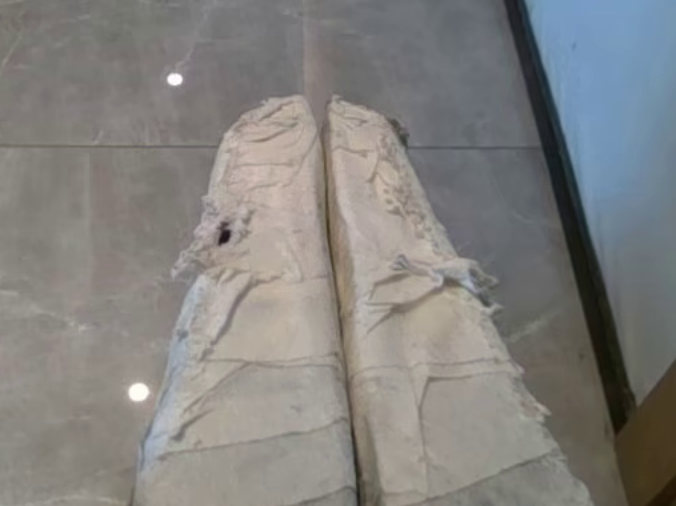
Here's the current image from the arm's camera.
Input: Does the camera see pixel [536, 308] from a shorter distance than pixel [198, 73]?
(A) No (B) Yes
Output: B
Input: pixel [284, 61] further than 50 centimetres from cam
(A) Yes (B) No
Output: A
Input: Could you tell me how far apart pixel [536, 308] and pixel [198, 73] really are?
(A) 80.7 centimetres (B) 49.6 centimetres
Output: B
